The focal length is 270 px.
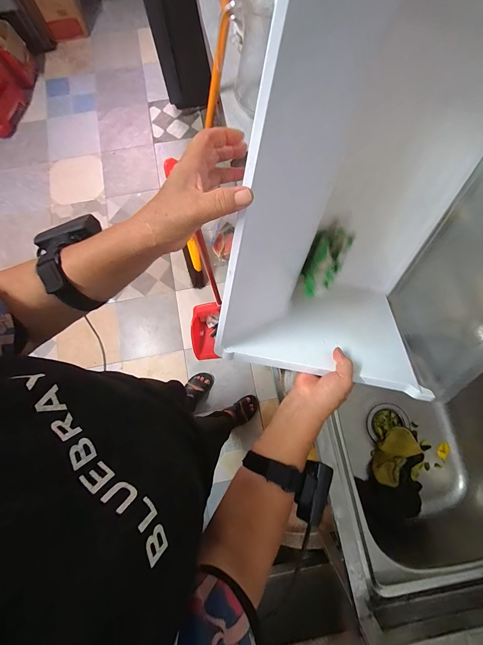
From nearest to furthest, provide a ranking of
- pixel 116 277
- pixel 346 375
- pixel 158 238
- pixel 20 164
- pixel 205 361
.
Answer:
1. pixel 158 238
2. pixel 116 277
3. pixel 346 375
4. pixel 205 361
5. pixel 20 164

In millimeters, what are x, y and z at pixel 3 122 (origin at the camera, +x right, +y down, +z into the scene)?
(-1350, -1130, 1516)

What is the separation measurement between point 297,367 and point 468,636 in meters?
0.49

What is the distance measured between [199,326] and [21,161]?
4.600ft

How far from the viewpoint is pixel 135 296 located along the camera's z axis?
4.444 ft

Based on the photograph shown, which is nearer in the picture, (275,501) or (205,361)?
(275,501)

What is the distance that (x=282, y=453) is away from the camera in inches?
13.18

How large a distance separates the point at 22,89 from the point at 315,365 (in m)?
2.23

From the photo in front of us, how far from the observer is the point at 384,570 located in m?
0.49

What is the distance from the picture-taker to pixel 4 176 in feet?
4.90

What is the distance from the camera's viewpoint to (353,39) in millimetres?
266

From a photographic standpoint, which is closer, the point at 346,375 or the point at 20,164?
the point at 346,375

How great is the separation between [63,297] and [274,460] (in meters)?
0.30

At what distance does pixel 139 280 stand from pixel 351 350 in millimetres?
1180

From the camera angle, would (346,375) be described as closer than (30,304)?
No

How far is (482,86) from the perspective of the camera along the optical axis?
1.125ft

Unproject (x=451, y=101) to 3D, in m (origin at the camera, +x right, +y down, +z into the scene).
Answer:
(0.276, -0.290, 0.351)

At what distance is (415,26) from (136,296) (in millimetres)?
1301

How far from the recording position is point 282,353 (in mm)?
396

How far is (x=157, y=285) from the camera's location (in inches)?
53.37

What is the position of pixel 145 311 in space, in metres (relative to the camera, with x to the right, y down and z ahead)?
(-0.478, -0.055, 1.338)

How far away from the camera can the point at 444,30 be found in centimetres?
28.8

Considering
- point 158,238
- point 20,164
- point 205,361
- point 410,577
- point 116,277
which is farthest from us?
point 20,164
